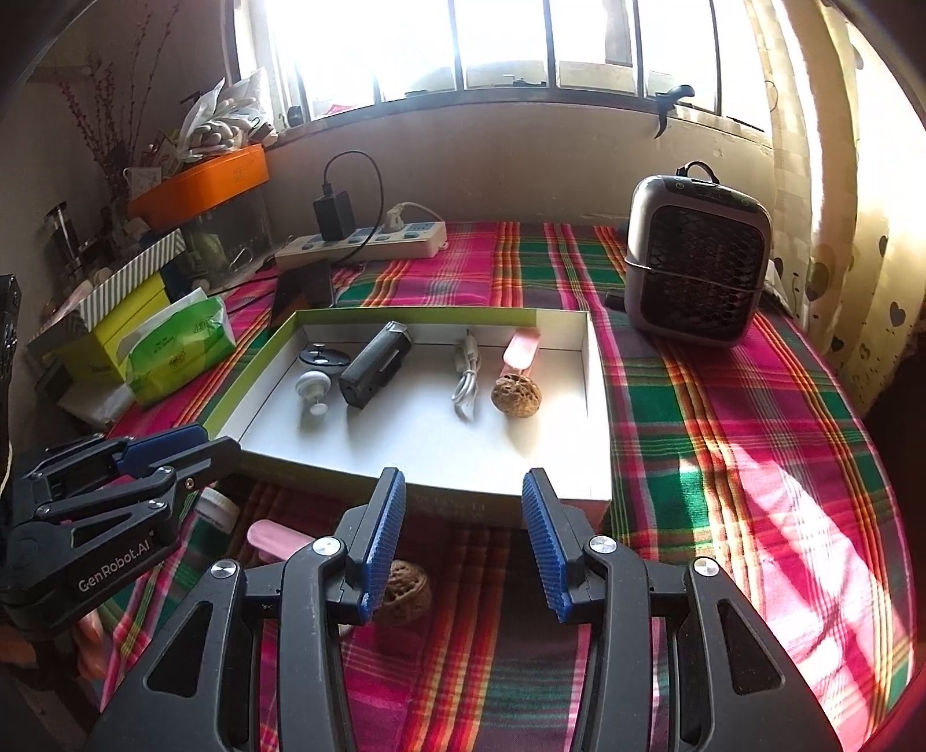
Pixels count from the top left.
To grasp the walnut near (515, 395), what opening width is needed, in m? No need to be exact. approx. 0.03 m
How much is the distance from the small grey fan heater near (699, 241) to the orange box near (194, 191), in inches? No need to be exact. approx. 25 in
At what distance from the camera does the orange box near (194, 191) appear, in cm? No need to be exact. approx. 36 cm
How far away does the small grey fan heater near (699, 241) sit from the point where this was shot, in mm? approx. 197 mm
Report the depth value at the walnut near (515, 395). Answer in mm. approx. 204 mm
